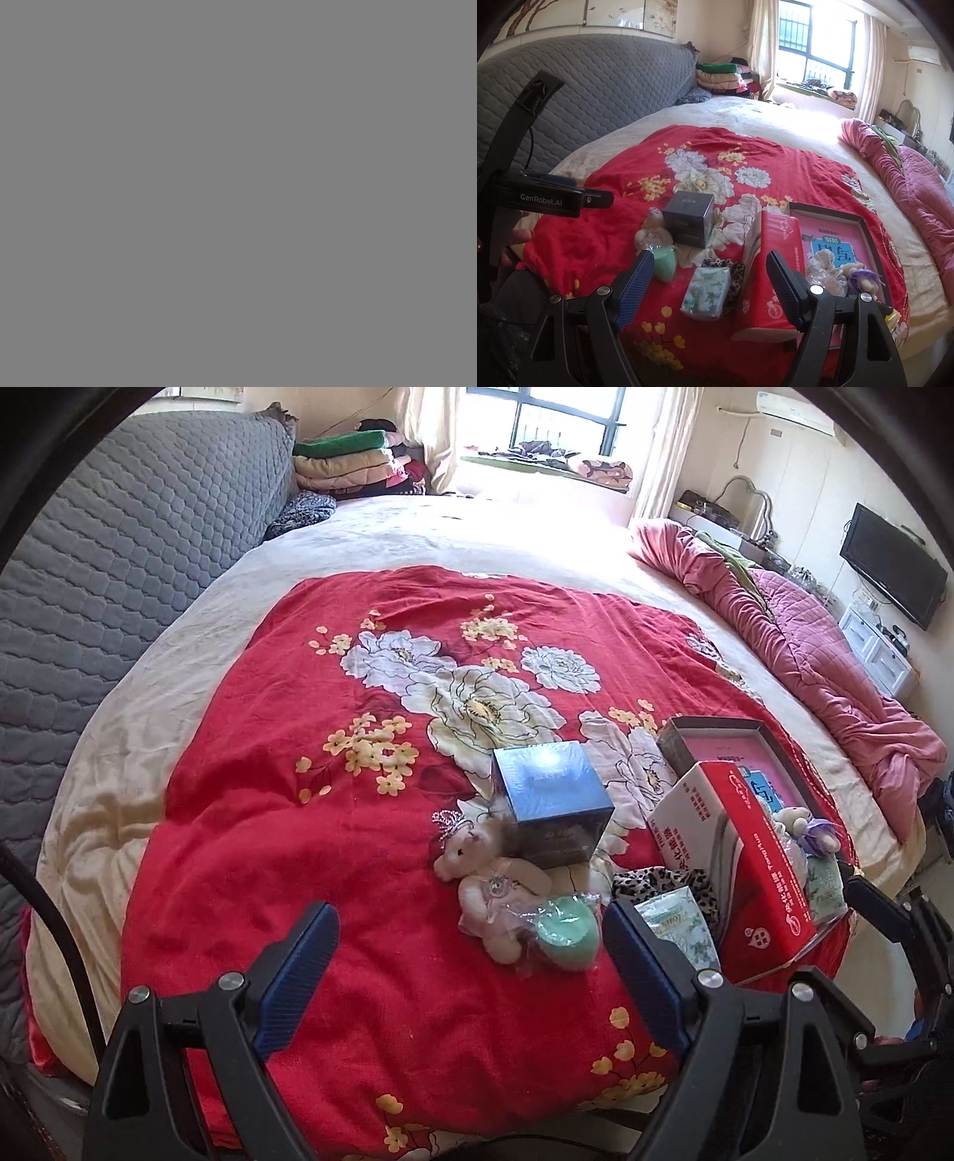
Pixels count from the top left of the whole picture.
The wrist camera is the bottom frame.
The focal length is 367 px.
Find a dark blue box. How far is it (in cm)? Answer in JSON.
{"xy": [552, 798], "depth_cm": 25.2}
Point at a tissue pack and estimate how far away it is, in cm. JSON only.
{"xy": [680, 926], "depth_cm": 22.3}
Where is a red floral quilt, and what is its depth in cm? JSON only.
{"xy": [334, 804], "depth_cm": 29.5}
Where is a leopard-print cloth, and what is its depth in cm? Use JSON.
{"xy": [668, 884], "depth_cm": 26.3}
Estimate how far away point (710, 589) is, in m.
0.777
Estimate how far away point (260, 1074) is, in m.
0.044
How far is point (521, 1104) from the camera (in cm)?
18.7
